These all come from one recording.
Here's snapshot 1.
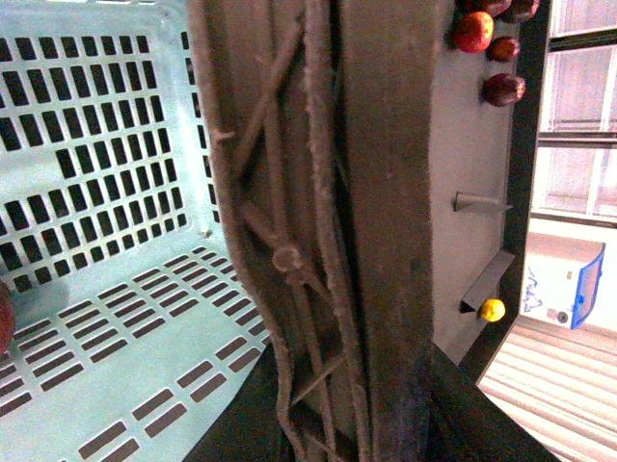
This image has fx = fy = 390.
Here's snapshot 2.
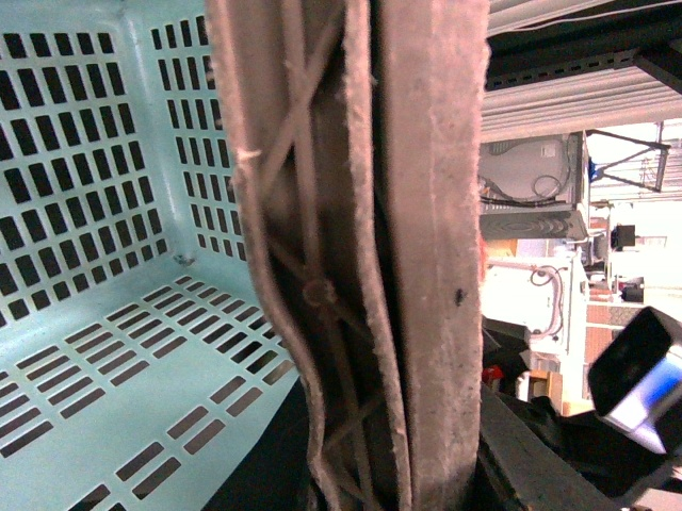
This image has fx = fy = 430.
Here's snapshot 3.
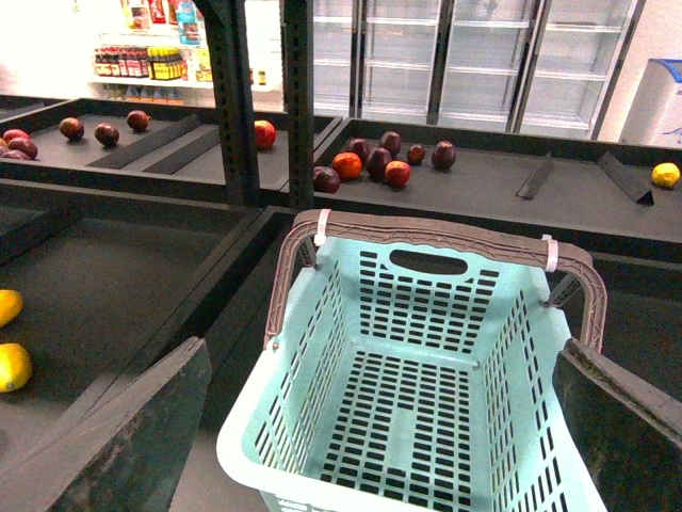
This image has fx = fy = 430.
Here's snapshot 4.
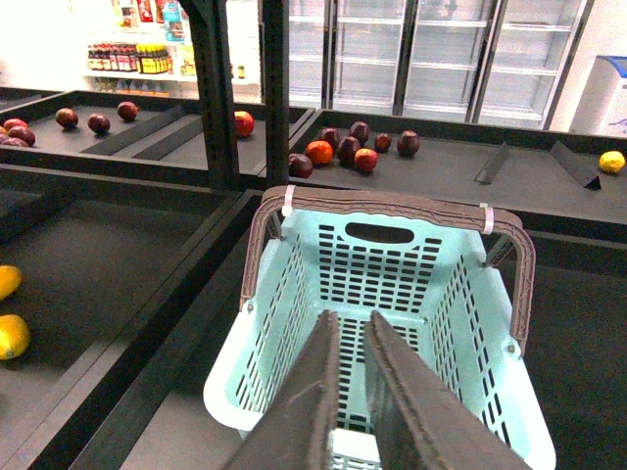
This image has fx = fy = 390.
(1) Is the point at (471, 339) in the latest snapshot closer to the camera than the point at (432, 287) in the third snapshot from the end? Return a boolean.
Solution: false
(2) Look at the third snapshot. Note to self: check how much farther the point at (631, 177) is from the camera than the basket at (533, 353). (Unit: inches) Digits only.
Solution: 33.5
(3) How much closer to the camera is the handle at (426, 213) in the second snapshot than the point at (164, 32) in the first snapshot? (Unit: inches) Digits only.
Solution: 9.2
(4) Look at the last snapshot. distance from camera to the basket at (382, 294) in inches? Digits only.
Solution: 26.1
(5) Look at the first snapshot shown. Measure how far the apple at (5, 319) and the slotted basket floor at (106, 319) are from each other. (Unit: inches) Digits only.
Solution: 2.5
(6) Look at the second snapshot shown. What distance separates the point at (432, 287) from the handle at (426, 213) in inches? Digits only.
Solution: 0.5
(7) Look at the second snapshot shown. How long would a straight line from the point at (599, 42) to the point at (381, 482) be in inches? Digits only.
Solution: 31.2
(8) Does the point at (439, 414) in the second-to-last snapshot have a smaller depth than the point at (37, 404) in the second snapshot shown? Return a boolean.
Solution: false
